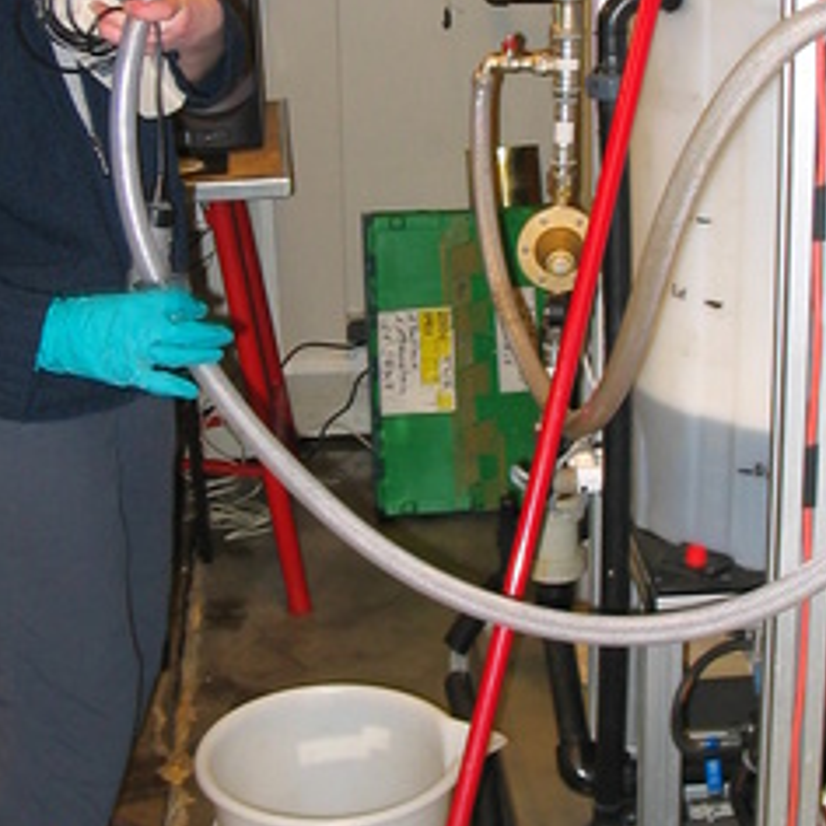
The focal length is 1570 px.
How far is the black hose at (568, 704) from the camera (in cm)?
208.0
